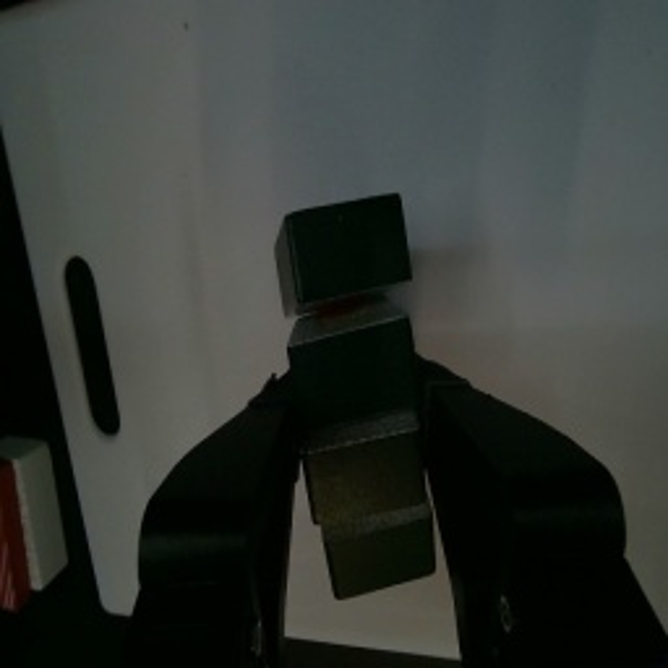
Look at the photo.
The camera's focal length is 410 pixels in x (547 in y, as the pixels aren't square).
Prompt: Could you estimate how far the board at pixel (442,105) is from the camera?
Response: roughly 16.8 centimetres

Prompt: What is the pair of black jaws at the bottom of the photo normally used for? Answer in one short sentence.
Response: They are used for gripping and holding objects.

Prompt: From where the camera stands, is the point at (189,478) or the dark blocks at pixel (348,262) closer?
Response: the point at (189,478)

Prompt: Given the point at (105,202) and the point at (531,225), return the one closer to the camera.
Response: the point at (531,225)

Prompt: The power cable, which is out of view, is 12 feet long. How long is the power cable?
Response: 12 feet

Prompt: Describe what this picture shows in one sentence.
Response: In a dimly lit view, a black two-fingered gripper is around a row of dark blocks above a pale board with a slot near its left edge.

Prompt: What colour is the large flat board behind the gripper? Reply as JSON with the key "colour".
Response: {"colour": "white"}

